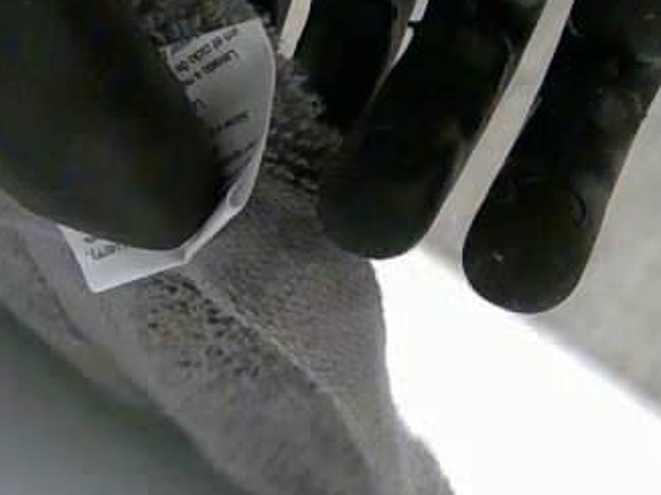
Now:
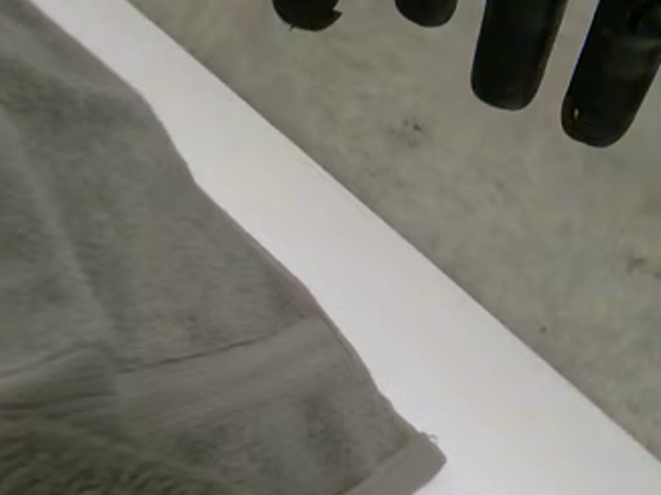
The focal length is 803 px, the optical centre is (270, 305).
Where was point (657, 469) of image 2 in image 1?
out of view
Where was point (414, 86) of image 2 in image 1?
hidden
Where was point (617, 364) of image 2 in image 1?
out of view
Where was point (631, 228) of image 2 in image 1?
out of view
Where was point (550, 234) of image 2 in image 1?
out of view
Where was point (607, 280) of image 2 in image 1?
out of view
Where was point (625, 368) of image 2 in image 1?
out of view
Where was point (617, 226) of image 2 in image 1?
out of view
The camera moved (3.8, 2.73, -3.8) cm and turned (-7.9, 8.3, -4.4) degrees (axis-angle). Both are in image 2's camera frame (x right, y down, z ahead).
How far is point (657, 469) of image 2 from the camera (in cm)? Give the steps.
Same point in image 1: out of view, so can't triangulate
Depth by eye ≈ 62.3 cm
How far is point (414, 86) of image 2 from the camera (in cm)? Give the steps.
Same point in image 1: hidden, so can't triangulate
Depth by eye ≈ 64.7 cm
